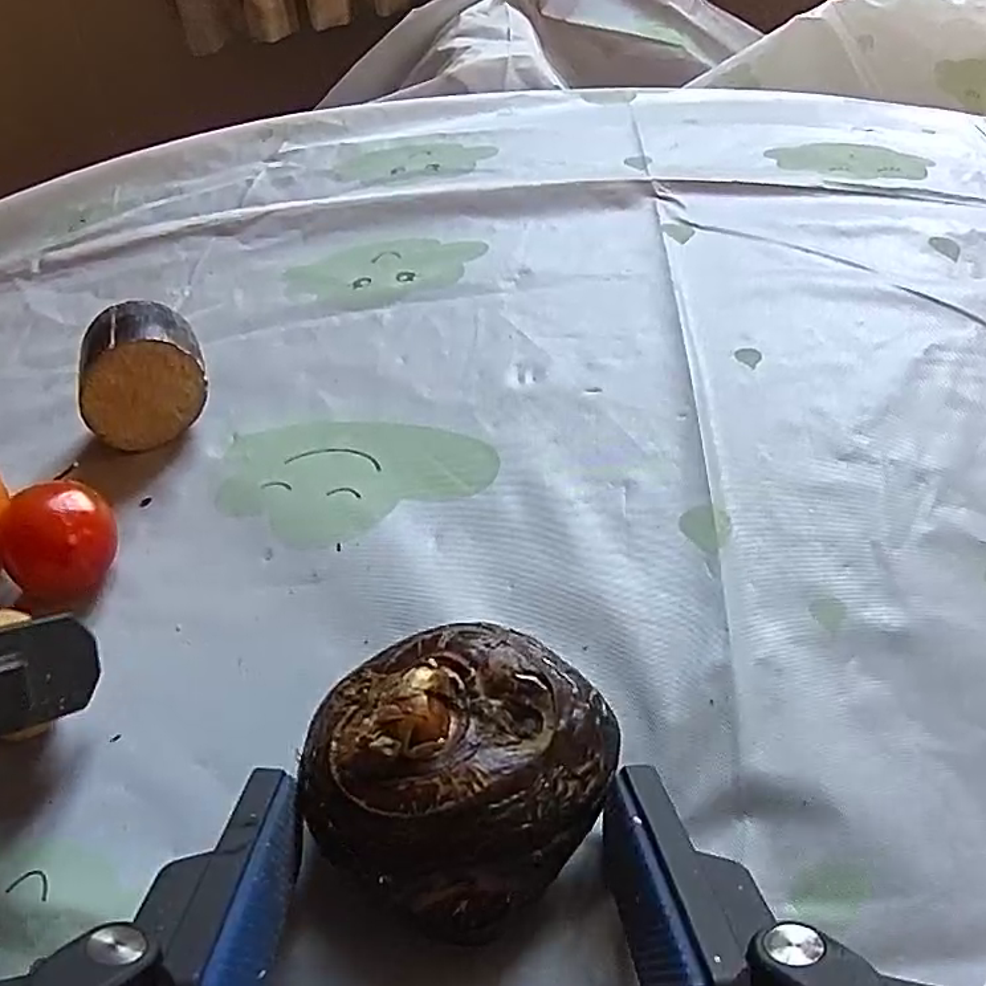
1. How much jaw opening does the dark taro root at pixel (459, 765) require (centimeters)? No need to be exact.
About 4 centimeters.
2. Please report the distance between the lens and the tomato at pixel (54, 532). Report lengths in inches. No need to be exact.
About 7 inches.
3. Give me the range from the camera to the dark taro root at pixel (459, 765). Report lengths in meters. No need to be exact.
About 0.11 meters.
